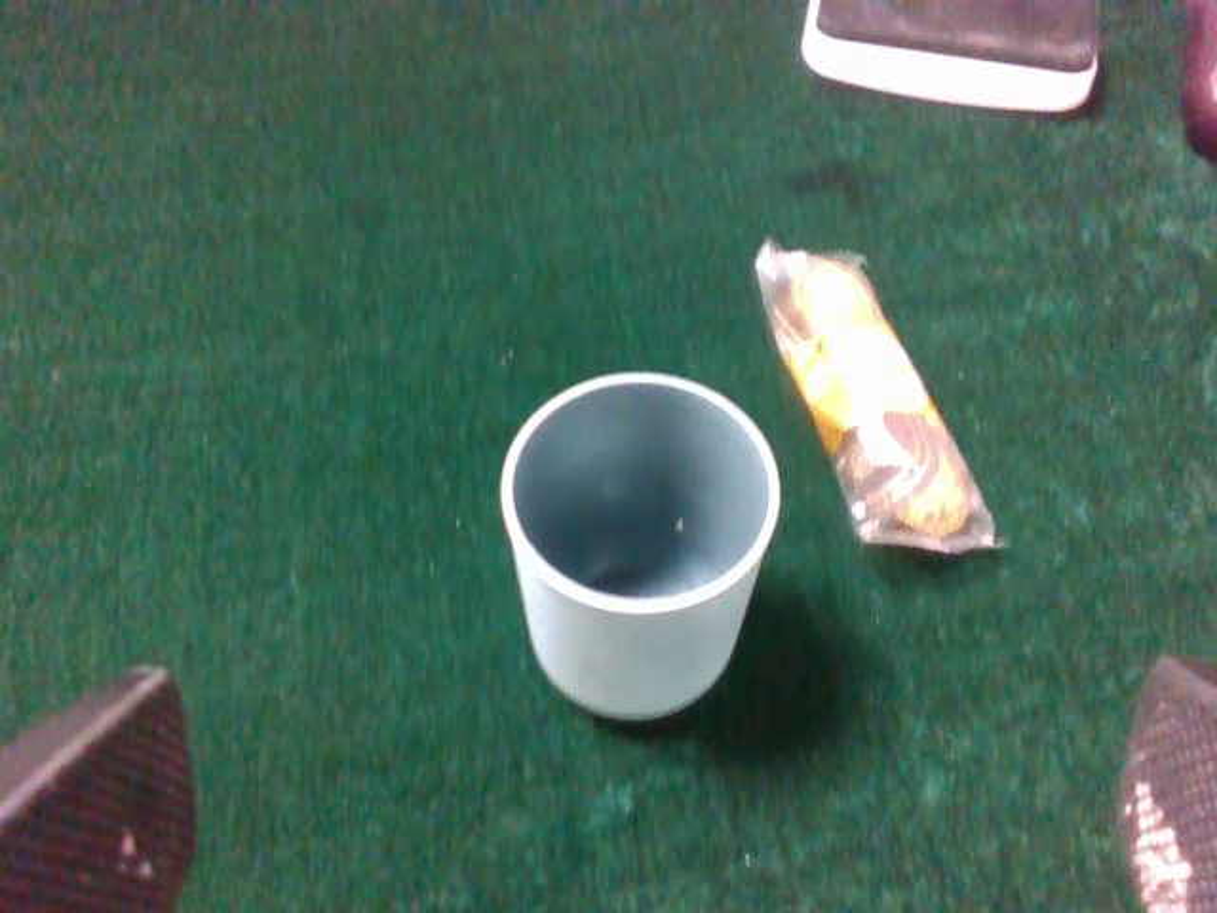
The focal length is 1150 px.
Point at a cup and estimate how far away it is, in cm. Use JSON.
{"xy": [639, 493], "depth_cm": 36.3}
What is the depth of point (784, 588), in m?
0.400
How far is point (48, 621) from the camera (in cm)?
38.7
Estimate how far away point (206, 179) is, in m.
0.494
